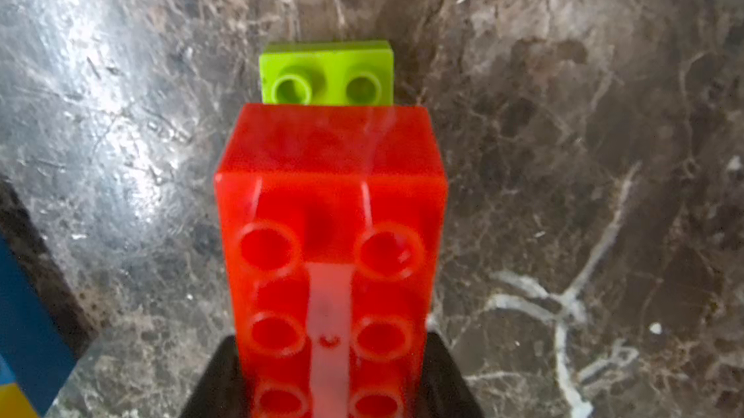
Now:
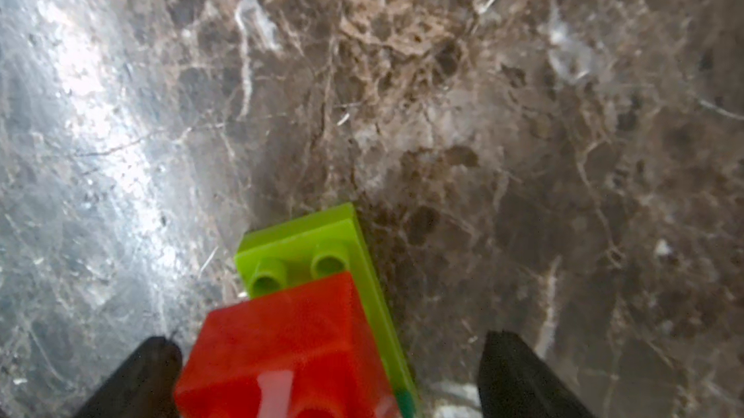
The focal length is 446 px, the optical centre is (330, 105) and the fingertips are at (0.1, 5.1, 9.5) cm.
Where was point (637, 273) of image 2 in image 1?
[705, 185]
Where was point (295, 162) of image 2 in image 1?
[405, 37]
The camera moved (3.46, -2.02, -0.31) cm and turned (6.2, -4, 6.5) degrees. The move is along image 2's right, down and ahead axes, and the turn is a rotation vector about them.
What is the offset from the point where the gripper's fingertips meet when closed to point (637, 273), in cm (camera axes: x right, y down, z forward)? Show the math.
Same point in image 1: (705, 185)
Lens distortion: small
With the camera's turn undone = (705, 185) rotated by (-6.2, 4, -6.5) degrees = (781, 194)
Shift in x = 781 - 637 = 144 px
Pixels from centre = 781 - 330 = 451 px
Depth = (focal length × move right - pixels from centre × move ahead) / shift = (446 × 3.46 - 451 × (-0.31)) / 144 = (1543.16 - (-139.81)) / 144 = 1682.97 / 144 = 11.7 cm
Right of the camera ≈ 8.1 cm
Down from the camera ≈ 4.1 cm
Offset = (right, down, depth) - fingertips = (8.1, 4.1, 11.7) - (0.1, 5.1, 9.5) = (8.0, -1.0, 2.2) cm
Would the fingertips close on that exact spot? no
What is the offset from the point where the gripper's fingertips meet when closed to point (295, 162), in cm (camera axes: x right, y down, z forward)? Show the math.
Same point in image 1: (405, 37)
Lens distortion: small
With the camera's turn undone = (405, 37) rotated by (-6.2, 4, -6.5) degrees = (431, 75)
Shift in x = 431 - 295 = 136 px
Pixels from centre = 431 - 330 = 101 px
Depth = (focal length × move right - pixels from centre × move ahead) / shift = (446 × 3.46 - 101 × (-0.31)) / 136 = (1543.16 - (-31.31)) / 136 = 1574.47 / 136 = 11.6 cm
Right of the camera = (x - centre x) × depth / focal length = (295 - 330) × 11.6 / 446 = -0.9 cm
Down from the camera = (y - centre y) × depth / focal length = (162 - 105) × 11.6 / 446 = 1.5 cm
Offset = (right, down, depth) - fingertips = (-0.9, 1.5, 11.6) - (0.1, 5.1, 9.5) = (-1.0, -3.6, 2.1) cm
Would the fingertips close on that exact spot? no
